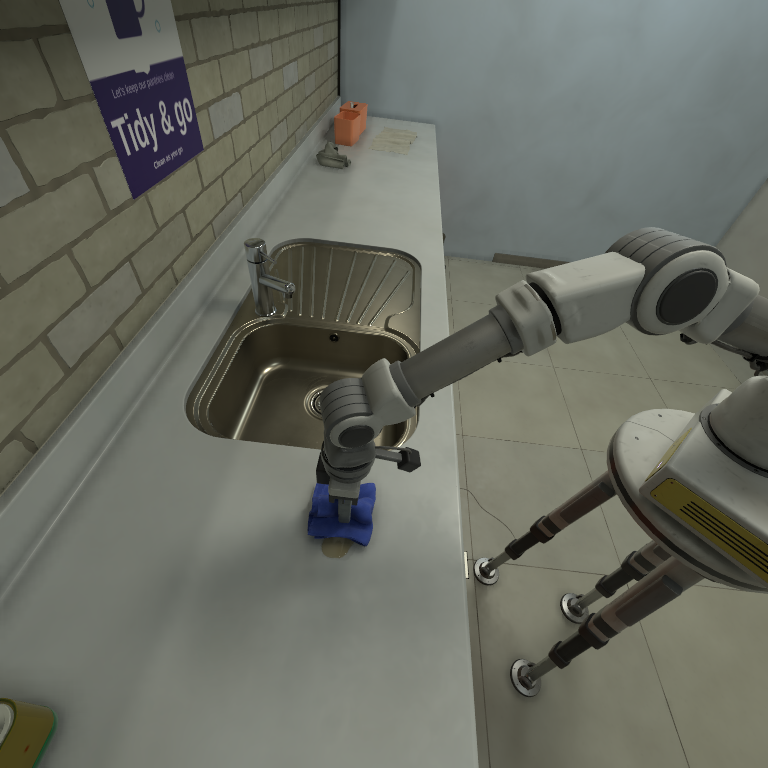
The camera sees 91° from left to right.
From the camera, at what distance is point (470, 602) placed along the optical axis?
136.8 cm

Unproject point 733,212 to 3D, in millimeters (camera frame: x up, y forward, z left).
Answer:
(1248, 2752, -2543)

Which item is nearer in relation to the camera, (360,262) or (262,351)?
(262,351)

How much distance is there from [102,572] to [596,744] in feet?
4.746

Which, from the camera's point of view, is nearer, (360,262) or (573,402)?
(360,262)

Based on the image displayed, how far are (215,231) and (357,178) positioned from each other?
0.907 m

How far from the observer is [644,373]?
2.344 meters

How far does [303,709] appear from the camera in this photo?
452 millimetres

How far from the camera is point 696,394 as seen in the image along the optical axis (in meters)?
2.254

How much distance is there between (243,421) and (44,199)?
53.8 cm

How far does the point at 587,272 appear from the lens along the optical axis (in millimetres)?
358

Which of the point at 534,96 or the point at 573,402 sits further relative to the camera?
the point at 534,96

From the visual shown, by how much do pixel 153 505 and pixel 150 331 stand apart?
348 millimetres

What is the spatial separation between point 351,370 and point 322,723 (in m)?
0.752

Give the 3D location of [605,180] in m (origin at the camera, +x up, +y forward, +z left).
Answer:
(1.435, 2.667, -1.562)

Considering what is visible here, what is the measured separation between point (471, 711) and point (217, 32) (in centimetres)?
141.5

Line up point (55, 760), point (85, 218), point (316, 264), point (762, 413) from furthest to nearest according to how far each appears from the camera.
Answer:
1. point (316, 264)
2. point (85, 218)
3. point (762, 413)
4. point (55, 760)

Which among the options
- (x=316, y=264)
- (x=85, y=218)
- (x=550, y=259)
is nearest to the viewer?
(x=85, y=218)

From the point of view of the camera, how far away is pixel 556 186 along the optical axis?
2.719 m

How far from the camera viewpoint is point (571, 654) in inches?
38.68

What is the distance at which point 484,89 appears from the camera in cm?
235.6

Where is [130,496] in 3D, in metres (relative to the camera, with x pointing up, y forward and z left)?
(-0.181, 0.609, 0.408)

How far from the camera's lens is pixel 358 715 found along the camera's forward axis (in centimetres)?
45.2
